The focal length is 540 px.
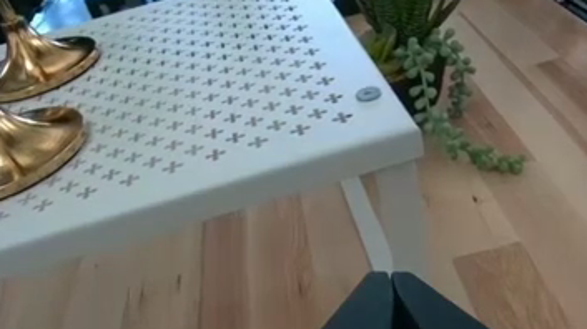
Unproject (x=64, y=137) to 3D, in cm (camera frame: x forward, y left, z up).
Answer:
(23.9, 9.7, 1.1)

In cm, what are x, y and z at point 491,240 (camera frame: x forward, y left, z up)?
(34.6, -13.2, -5.0)

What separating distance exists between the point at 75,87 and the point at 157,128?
0.290ft

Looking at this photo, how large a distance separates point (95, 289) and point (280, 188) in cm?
27.2

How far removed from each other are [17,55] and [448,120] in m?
0.326

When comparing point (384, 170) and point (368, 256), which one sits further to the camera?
point (368, 256)

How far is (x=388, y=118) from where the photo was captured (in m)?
0.195

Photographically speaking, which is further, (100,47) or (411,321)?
(100,47)

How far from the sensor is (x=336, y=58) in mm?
248

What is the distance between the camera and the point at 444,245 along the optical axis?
352 millimetres

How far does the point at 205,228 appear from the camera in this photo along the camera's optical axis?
43.2 cm

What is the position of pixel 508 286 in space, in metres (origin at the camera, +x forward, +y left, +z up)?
(0.312, -0.130, -0.074)

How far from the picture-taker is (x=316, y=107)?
216 millimetres

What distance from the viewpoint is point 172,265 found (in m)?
0.407

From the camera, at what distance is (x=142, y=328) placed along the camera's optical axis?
362 mm

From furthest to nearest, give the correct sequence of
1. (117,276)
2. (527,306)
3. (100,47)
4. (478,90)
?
(478,90)
(117,276)
(100,47)
(527,306)

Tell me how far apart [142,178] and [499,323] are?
0.212m

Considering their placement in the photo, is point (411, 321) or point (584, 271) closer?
point (411, 321)

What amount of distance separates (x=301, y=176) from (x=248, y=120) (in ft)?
0.149

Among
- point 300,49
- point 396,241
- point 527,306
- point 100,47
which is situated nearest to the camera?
point 396,241

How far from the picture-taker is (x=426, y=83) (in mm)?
422

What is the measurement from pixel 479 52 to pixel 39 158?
0.455 meters

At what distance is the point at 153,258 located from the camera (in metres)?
0.417
